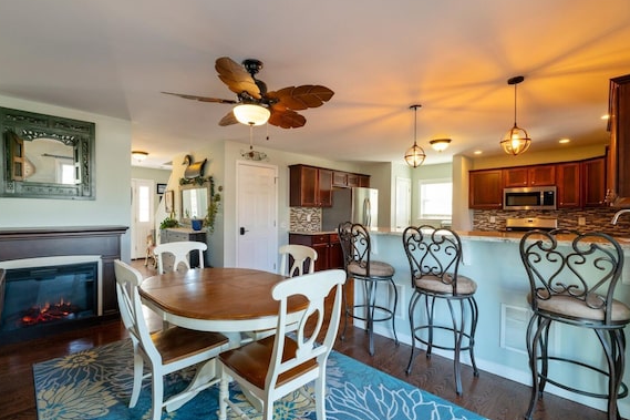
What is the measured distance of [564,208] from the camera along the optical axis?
218 inches

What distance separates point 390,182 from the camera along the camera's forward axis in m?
6.93

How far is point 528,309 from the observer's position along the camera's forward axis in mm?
2228

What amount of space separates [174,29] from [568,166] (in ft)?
20.1

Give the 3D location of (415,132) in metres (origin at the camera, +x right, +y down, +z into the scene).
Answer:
(1.43, -1.10, 4.40)

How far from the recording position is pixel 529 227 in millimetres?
5587

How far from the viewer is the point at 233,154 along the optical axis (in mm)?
4868

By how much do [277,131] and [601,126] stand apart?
437cm

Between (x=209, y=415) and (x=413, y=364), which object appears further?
(x=413, y=364)

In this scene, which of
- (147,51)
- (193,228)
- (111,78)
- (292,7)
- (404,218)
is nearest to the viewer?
(292,7)

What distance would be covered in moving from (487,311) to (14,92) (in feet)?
15.3

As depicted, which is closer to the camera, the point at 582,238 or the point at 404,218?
the point at 582,238

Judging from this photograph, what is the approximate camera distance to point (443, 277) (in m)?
2.26

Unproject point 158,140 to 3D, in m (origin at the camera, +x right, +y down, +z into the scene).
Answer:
(-2.53, -1.12, 4.78)

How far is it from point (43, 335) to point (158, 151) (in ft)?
12.1

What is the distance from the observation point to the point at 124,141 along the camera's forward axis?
11.9ft

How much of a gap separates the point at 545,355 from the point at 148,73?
3582 millimetres

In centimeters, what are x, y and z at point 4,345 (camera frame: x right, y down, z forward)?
(-287, 125, 261)

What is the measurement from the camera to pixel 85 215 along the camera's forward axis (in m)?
3.34

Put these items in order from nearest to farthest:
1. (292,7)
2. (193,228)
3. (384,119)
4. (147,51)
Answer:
(292,7), (147,51), (384,119), (193,228)

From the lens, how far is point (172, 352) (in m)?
1.61

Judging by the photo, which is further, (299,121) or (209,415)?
(299,121)

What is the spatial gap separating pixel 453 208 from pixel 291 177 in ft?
11.1
